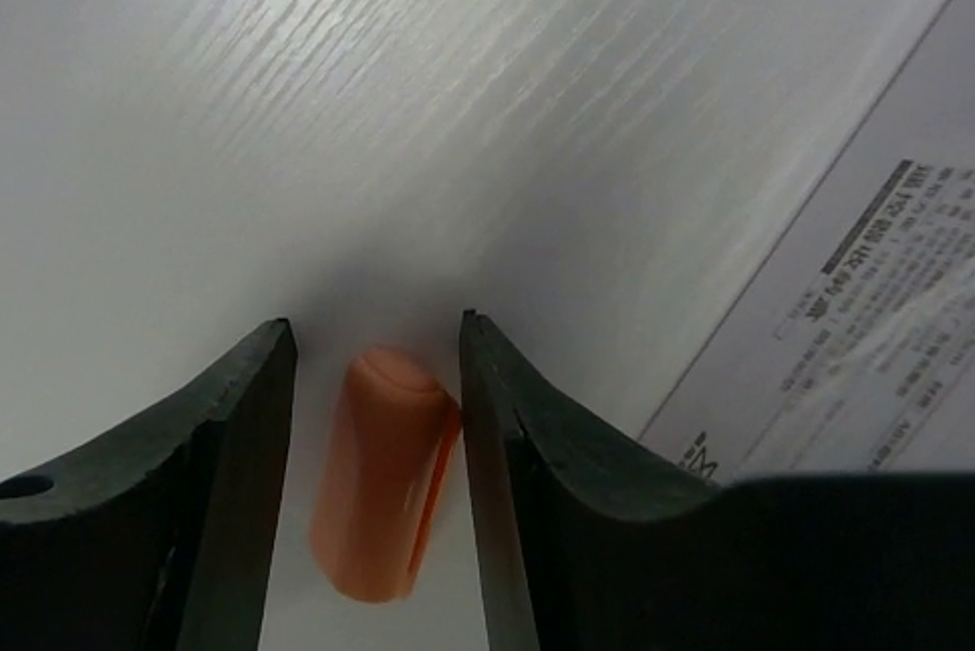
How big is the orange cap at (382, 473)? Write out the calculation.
Actual span ~ 4.2 cm
Endpoints: (349, 595), (413, 362)
Apparent span = sqrt((413 - 349)**2 + (595 - 362)**2) = 242 px
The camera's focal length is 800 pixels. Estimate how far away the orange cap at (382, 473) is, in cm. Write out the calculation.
Distance from the camera = focal length * actual span / apparent span = 800 * 4.2 / 242 = 13.9 cm
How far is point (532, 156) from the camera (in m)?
0.14
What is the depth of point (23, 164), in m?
0.14
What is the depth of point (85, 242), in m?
0.15
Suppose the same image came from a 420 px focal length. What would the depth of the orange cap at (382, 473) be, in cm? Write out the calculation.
Distance from the camera = focal length * actual span / apparent span = 420 * 4.2 / 242 = 7.3 cm
